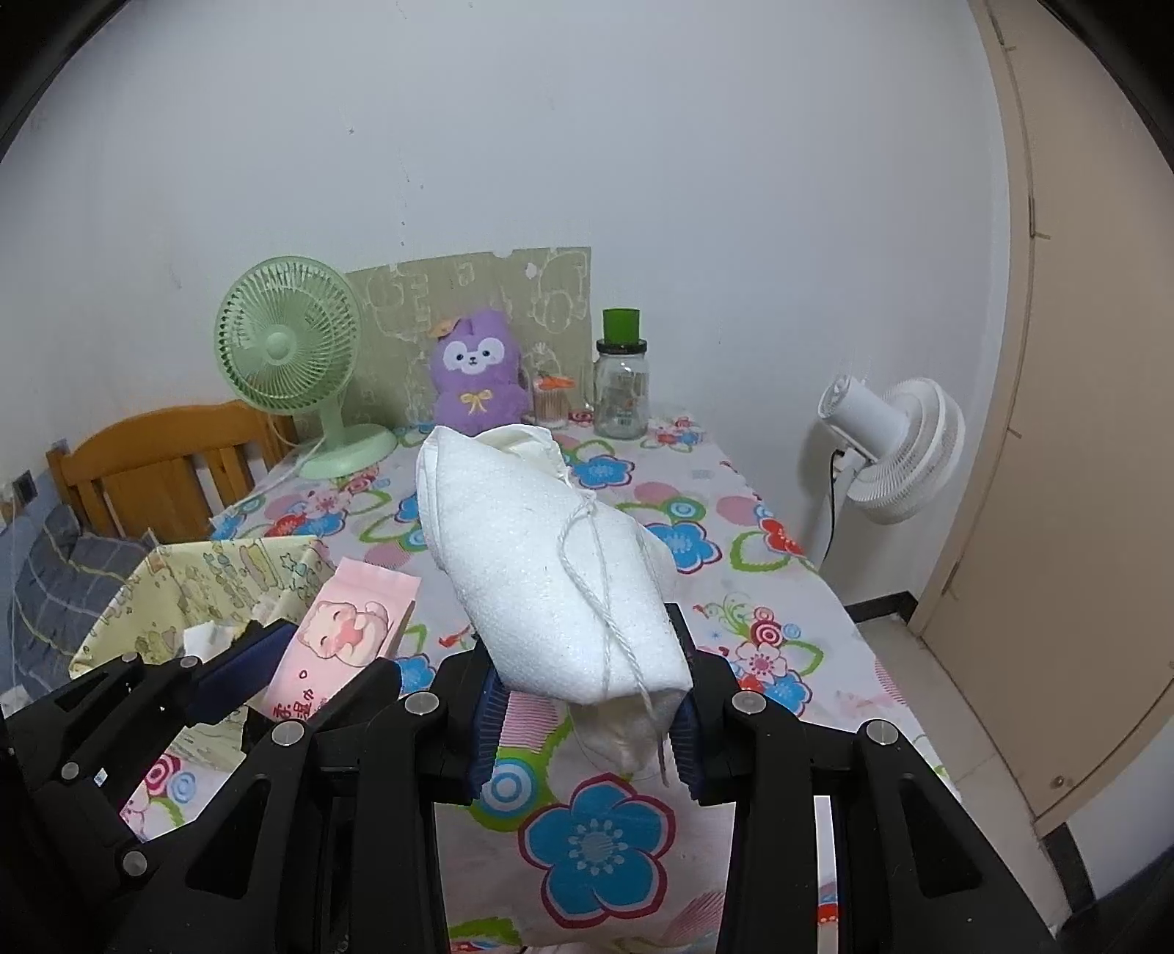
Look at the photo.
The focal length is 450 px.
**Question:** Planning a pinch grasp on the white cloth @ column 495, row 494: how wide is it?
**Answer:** roughly 4.3 cm

